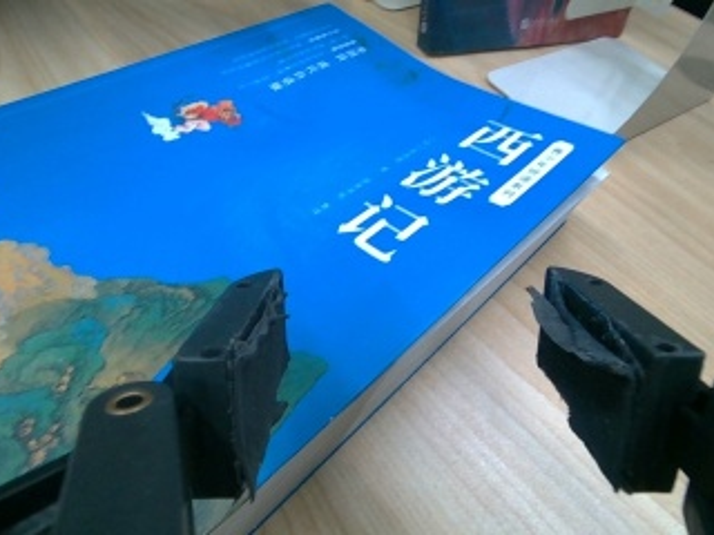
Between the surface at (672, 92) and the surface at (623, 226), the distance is 9.1 cm.
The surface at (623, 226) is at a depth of 22.5 cm.
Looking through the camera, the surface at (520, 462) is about 15.2 cm away.
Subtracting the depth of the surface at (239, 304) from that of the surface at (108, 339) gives 3.9 cm.
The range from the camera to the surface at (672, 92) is 25.3 cm.
